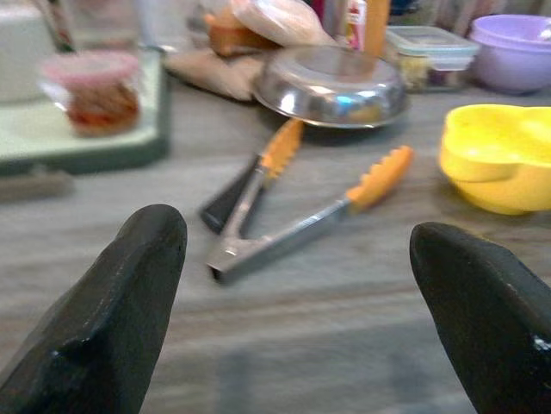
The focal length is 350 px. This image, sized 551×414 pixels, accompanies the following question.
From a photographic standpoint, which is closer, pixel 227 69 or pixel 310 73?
pixel 310 73

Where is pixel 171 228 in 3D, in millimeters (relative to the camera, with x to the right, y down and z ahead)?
(-27, 6, 89)

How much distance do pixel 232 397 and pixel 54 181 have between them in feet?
0.715

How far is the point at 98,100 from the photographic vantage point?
0.290m

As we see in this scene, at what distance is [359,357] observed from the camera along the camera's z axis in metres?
0.169

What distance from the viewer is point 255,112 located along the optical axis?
38.7 cm

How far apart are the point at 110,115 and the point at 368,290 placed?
9.92 inches

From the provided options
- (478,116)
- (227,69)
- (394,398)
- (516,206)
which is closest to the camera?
(394,398)

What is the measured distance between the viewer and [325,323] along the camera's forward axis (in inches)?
7.17

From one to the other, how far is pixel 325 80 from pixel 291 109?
42 mm

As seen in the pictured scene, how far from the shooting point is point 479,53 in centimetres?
44.3

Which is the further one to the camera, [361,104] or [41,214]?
[361,104]

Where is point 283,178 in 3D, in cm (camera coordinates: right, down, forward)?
(0.4, -2.1, 27.5)

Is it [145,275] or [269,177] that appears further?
[269,177]

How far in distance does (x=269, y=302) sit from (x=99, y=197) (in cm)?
16.1

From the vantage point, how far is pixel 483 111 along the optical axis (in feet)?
0.877

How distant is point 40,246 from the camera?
0.738 feet

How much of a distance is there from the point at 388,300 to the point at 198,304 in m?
0.104

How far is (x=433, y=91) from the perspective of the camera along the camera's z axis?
44.5 cm

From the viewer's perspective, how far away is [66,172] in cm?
28.5

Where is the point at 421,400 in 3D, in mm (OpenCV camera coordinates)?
(64, 87, 155)

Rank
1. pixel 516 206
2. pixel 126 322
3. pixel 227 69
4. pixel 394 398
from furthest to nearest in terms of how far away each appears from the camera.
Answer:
pixel 227 69, pixel 516 206, pixel 394 398, pixel 126 322
